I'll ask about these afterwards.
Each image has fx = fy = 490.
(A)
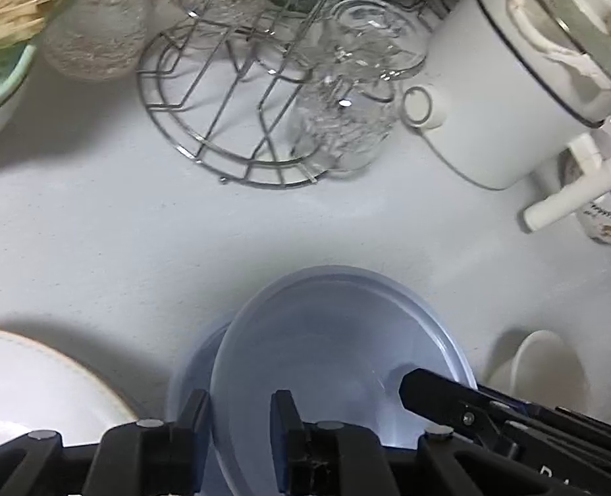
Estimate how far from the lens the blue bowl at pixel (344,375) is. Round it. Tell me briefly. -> About 21 cm from the camera.
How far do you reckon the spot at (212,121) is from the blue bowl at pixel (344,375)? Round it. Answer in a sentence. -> I'd say 21 cm.
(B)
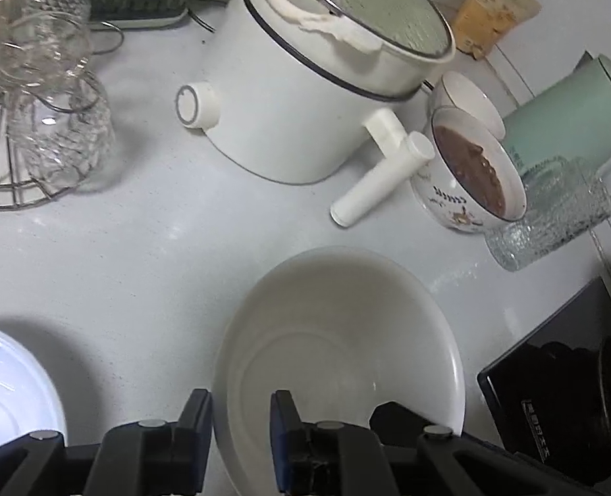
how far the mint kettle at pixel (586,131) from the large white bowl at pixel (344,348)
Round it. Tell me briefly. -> 52 cm
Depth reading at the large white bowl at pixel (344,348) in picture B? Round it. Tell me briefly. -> 21 cm, roughly.
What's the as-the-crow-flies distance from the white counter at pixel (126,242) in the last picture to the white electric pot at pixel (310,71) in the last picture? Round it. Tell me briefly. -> 18 cm
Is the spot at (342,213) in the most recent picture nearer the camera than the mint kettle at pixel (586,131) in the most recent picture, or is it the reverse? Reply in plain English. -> Looks like the spot at (342,213) in the most recent picture.
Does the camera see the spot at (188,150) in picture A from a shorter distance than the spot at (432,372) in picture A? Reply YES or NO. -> NO
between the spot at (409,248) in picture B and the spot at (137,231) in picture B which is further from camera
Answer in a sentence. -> My answer is the spot at (409,248) in picture B.
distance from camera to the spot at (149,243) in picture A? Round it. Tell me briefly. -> 28 cm from the camera.
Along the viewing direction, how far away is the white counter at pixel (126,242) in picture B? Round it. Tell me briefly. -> Maybe 34 cm.
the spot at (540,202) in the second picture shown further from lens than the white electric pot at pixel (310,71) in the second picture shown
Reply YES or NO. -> YES
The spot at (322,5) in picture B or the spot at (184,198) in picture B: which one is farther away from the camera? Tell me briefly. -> The spot at (184,198) in picture B.
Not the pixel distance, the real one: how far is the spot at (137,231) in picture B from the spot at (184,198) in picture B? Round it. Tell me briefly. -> ~5 cm
